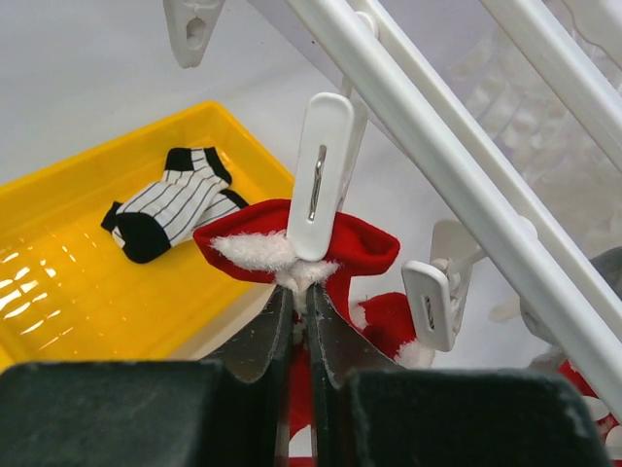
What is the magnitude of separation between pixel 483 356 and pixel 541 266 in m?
0.53

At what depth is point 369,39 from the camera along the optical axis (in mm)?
102

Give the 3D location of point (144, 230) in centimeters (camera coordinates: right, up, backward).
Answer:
(-19.3, 0.8, -44.0)

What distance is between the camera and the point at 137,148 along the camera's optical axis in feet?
1.59

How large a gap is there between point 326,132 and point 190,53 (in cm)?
6.4

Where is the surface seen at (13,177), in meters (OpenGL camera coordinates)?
(-0.360, 0.072, -0.455)

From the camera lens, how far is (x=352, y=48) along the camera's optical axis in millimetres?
103

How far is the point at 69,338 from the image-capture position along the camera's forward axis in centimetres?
39.3

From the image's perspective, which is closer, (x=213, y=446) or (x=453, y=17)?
(x=213, y=446)

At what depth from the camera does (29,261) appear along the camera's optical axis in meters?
0.41

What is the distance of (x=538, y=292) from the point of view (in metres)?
0.11

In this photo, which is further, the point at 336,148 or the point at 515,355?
the point at 515,355

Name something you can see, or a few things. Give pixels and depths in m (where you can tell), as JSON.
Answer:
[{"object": "free clip", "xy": [428, 301]}, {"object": "red sock", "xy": [361, 243], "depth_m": 0.138}, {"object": "white clip", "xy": [319, 176], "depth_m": 0.119}]

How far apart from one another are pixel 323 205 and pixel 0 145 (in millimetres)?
533

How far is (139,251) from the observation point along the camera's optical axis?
44.4 cm

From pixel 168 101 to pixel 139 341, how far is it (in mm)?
373

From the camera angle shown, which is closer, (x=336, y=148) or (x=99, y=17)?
(x=336, y=148)

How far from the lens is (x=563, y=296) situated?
0.348 ft
